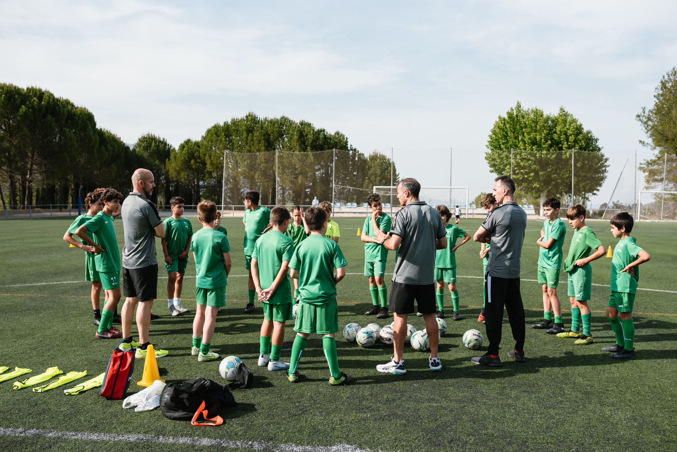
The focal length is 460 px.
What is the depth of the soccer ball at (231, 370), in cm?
456.2
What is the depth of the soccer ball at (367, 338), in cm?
583.6
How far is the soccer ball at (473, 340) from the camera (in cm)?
566.8
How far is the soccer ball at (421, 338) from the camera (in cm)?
564.8
